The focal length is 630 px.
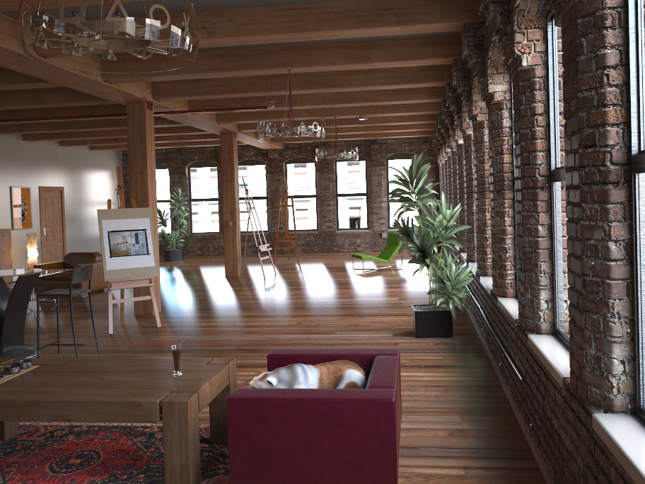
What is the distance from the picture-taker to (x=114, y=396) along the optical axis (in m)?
3.51

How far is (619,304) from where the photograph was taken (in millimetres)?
2514

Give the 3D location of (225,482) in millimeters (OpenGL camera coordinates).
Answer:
(-547, -1351, -3612)

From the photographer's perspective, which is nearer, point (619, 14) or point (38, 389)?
point (619, 14)

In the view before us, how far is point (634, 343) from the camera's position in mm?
2508

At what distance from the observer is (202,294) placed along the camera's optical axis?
1107cm

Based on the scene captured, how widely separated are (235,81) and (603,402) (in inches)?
284

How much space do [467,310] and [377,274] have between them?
14.8 feet

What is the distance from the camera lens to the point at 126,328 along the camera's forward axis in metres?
8.28

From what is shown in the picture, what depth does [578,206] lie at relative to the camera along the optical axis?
2.66 metres

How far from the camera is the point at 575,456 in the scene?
2.90m

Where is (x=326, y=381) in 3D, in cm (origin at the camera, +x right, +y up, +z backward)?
(2, -82, -372)

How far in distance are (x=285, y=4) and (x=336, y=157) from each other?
567cm

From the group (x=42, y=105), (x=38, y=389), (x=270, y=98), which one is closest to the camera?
(x=38, y=389)

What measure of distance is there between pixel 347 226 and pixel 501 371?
12806 millimetres

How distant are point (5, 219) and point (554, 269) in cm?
1257

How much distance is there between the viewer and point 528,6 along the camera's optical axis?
3.79 m

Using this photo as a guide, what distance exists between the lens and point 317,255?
17901 mm

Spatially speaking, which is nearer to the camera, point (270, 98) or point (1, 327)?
point (1, 327)

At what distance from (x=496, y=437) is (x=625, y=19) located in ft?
9.05

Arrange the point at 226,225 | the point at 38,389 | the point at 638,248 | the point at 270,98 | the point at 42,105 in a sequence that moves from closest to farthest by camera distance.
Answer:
the point at 638,248
the point at 38,389
the point at 42,105
the point at 270,98
the point at 226,225

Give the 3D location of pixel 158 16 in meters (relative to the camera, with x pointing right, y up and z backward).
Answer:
(-0.71, 0.98, -2.71)
